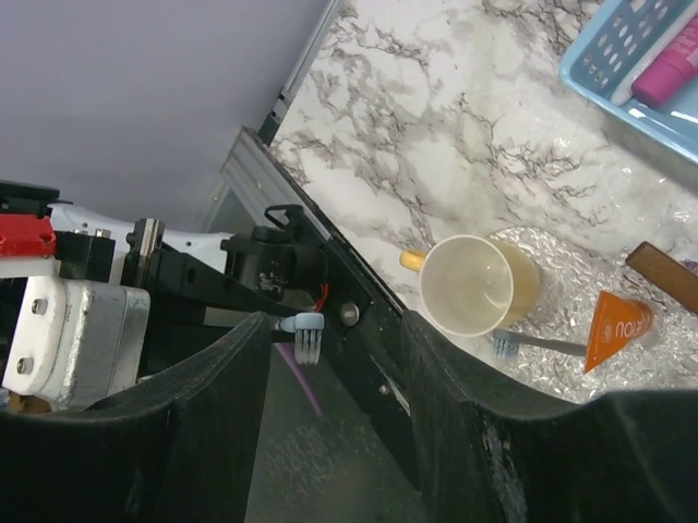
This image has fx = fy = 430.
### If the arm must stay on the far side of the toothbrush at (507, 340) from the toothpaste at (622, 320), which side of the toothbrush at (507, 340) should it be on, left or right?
left

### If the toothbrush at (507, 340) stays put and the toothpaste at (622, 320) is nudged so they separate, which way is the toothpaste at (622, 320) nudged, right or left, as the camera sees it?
right

